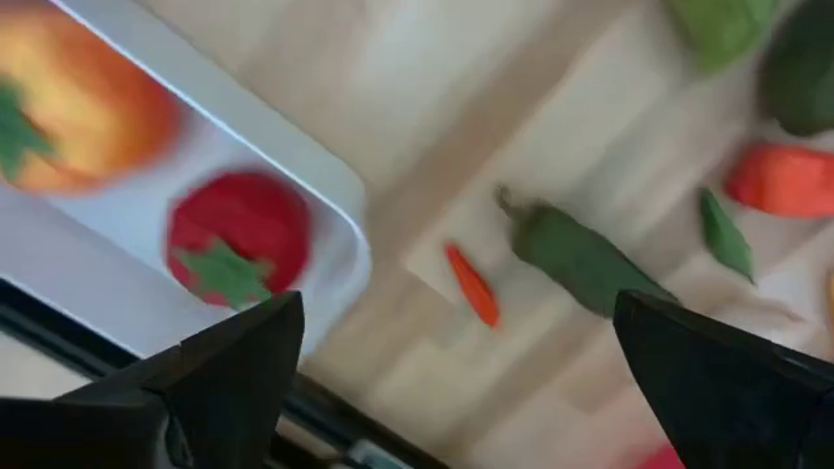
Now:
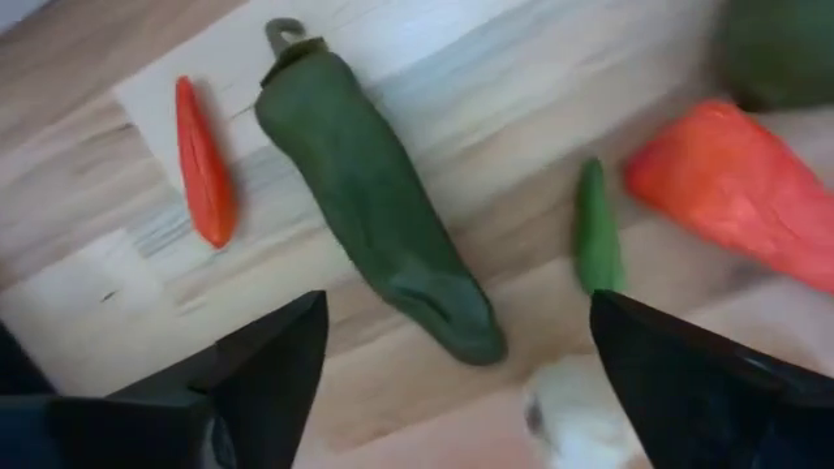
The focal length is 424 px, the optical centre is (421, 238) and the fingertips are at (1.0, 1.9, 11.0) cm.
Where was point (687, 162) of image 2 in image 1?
[772, 185]
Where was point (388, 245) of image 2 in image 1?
[603, 280]
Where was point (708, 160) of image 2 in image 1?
[783, 180]
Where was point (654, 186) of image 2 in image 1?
[755, 201]
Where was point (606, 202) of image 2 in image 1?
[723, 213]
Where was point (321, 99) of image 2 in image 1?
[559, 235]
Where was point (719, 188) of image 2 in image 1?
[796, 192]
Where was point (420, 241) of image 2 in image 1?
[617, 272]
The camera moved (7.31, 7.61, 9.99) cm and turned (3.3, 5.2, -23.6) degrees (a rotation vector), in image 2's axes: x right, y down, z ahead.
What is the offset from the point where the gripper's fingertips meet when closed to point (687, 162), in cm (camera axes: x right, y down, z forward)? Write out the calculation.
In image 1: (772, 185)
Lens distortion: small
With the camera's turn undone = (772, 185) rotated by (-3.3, -5.2, 23.6) degrees = (701, 340)
Disparity in y = 340 - 162 = 178 px
Pixels from centre = 340 - 238 = 102 px
Depth = (focal length * move down - pixels from centre * move ahead) / disparity = (424 * 7.61 - 102 * 9.99) / 178 = (3226.64 - 1018.98) / 178 = 2207.66 / 178 = 12.4 cm
Right of the camera = (x - centre x) * depth / focal length = (687 - 421) * 12.4 / 424 = 7.8 cm
Down from the camera = (y - centre y) * depth / focal length = (162 - 238) * 12.4 / 424 = -2.2 cm
From the fingertips = (right, down, depth) - fingertips = (7.8, -2.2, 12.4) - (1.0, 1.9, 11.0) = (6.8, -4.1, 1.4) cm
Would closing now pinch that exact spot? no
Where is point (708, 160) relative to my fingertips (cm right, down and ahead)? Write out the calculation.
In image 1: (783, 180)
Lens distortion: small
With the camera's turn undone = (783, 180) rotated by (-3.3, -5.2, 23.6) degrees = (712, 339)
Disparity in y = 339 - 160 = 179 px
Pixels from centre = 339 - 238 = 101 px
Depth = (focal length * move down - pixels from centre * move ahead) / disparity = (424 * 7.61 - 101 * 9.99) / 179 = (3226.64 - 1008.99) / 179 = 2217.65 / 179 = 12.4 cm
Right of the camera = (x - centre x) * depth / focal length = (708 - 421) * 12.4 / 424 = 8.4 cm
Down from the camera = (y - centre y) * depth / focal length = (160 - 238) * 12.4 / 424 = -2.3 cm
From the fingertips = (right, down, depth) - fingertips = (8.4, -2.3, 12.4) - (1.0, 1.9, 11.0) = (7.4, -4.2, 1.4) cm
Would closing now pinch that exact spot? no
